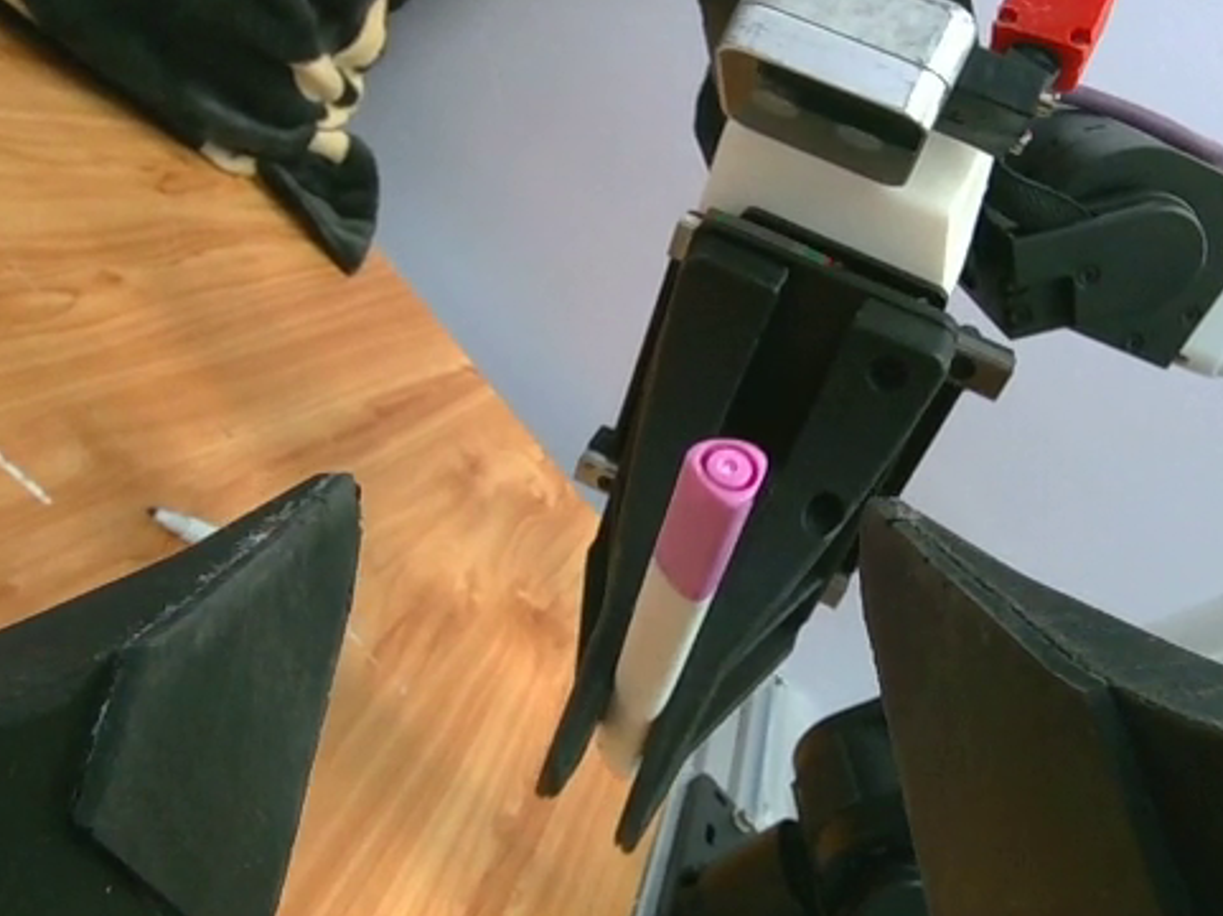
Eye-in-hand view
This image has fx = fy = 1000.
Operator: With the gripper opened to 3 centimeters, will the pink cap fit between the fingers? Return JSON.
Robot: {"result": true}
